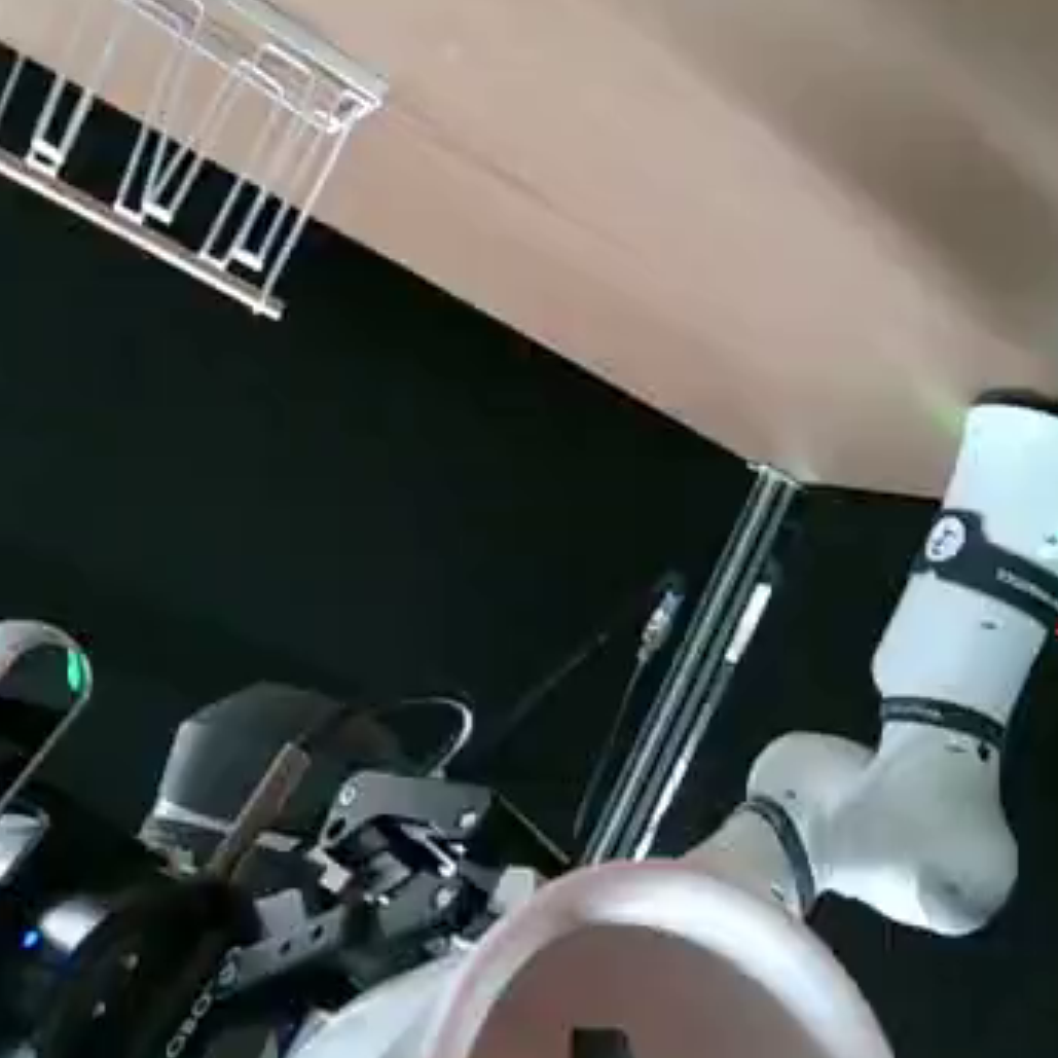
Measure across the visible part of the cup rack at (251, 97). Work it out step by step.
Actual span ≈ 28.2 cm
Edges: (61, 42), (325, 183)
Apparent span = √((325 − 61)² + (183 − 42)²) = 299 px
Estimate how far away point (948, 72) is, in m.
0.540
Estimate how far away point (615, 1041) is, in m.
0.141
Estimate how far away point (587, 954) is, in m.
0.222
